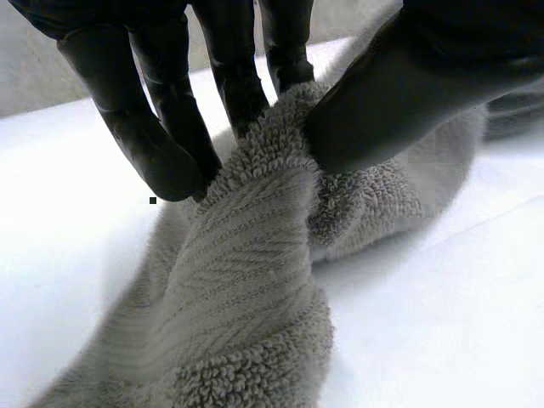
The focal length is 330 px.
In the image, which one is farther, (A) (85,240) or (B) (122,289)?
(A) (85,240)

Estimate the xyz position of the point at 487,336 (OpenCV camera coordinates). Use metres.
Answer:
(0.107, 0.065, 0.165)

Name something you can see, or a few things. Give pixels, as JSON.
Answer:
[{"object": "towel", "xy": [247, 281]}]

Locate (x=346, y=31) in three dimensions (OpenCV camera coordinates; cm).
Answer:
(15.4, -36.7, 69.4)

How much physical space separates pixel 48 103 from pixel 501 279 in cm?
64.8

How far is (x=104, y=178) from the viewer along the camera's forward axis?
31.6cm

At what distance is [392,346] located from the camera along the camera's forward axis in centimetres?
16.6

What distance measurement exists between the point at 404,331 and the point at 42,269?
9.12 inches

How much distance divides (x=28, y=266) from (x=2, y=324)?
47 millimetres

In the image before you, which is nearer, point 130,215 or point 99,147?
point 130,215

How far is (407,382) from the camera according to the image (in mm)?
153

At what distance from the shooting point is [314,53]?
62.0 cm

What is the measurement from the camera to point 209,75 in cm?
57.7

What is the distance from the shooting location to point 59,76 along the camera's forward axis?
1.748 feet

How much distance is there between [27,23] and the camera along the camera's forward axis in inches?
19.04

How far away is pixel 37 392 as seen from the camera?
0.521 feet

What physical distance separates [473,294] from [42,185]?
1.208ft

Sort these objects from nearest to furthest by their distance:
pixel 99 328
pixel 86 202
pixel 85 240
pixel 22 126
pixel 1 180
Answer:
pixel 99 328 → pixel 85 240 → pixel 86 202 → pixel 1 180 → pixel 22 126
